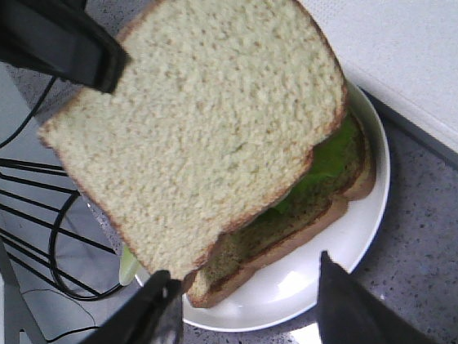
* **sensor-to-plate at column 280, row 292 distance (mm):** 231
* **TCP lateral offset to the plate at column 280, row 292 (mm):** 20 right
